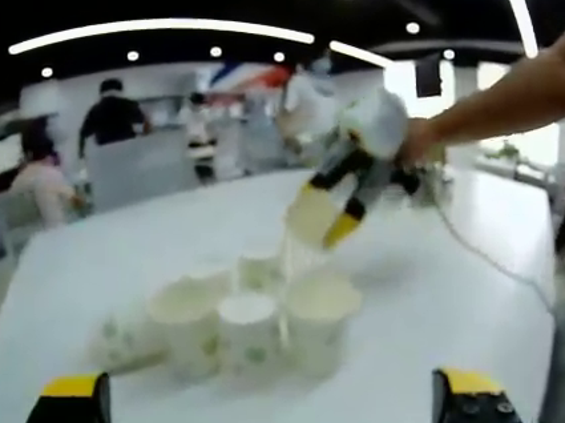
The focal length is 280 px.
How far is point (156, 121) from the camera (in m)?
4.214
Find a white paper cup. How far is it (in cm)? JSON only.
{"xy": [249, 315], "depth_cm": 23.9}
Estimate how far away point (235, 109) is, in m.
4.915
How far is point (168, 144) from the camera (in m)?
1.066
